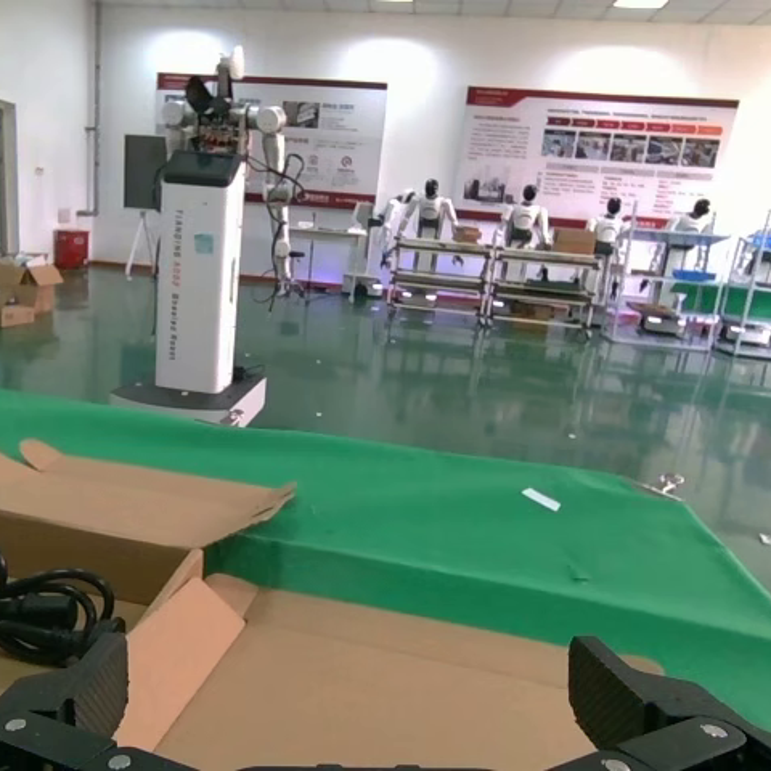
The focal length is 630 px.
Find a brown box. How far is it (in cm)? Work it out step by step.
Location: (571, 241)
Opposite edges: (555, 239), (595, 244)
Span in the image = √((595 - 555)² + (244 - 239)²) = 40 px
Actual span ≈ 34.8 cm
Distance from the camera = focal length × actual span / span in the image = 630 × 34.8 / 40 = 548.1 cm
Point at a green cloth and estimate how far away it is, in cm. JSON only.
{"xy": [399, 529], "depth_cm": 58.5}
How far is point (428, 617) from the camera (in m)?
0.474
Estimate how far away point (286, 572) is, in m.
0.500
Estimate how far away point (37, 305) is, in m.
5.096
